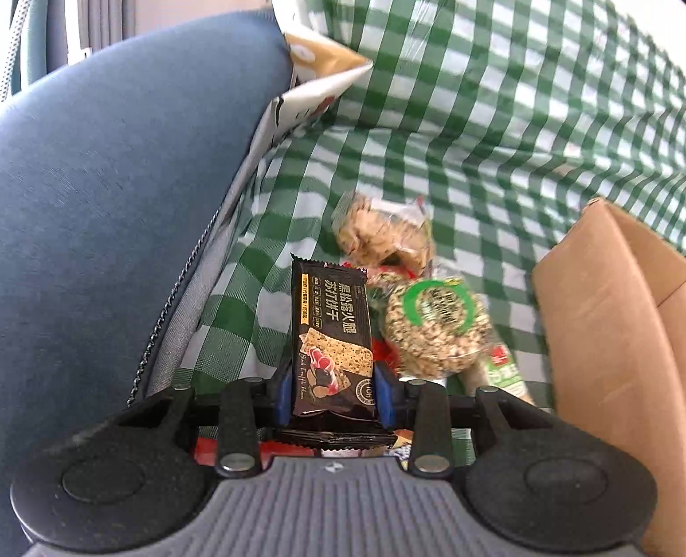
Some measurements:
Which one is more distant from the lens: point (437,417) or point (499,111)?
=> point (499,111)
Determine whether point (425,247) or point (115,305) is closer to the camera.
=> point (115,305)
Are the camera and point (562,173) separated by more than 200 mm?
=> yes
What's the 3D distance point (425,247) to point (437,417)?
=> 220 mm
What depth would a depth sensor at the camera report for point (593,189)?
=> 457 mm
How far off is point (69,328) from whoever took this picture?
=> 97 mm
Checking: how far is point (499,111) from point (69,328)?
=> 520 mm
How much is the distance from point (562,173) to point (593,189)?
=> 89 mm
